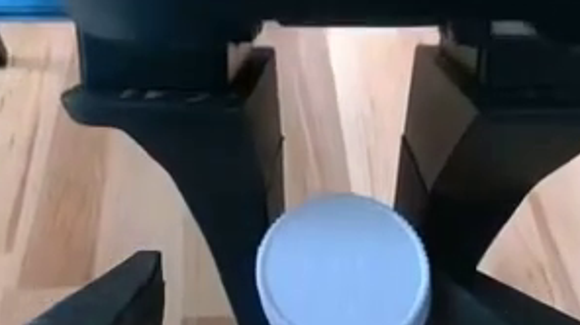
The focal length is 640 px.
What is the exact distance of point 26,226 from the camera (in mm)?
324

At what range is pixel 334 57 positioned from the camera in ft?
1.293

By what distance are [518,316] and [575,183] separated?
0.282 metres

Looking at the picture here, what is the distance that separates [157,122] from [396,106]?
11.44 inches

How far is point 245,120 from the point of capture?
9.4cm

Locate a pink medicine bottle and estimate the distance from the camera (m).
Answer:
(343, 314), 0.092 m

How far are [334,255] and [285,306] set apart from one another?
0.036 feet

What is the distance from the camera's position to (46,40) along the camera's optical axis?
40.7 cm

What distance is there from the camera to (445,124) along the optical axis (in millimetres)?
106

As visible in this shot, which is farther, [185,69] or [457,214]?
[457,214]

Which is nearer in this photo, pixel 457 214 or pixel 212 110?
pixel 212 110

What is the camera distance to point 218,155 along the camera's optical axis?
0.098 m

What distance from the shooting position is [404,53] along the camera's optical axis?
0.396 metres

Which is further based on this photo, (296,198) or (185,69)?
(296,198)

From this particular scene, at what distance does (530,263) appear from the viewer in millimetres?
311

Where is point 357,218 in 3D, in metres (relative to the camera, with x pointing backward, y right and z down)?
(-0.100, 0.010, 0.009)

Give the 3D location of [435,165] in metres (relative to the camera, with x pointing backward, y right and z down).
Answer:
(-0.110, 0.024, 0.001)
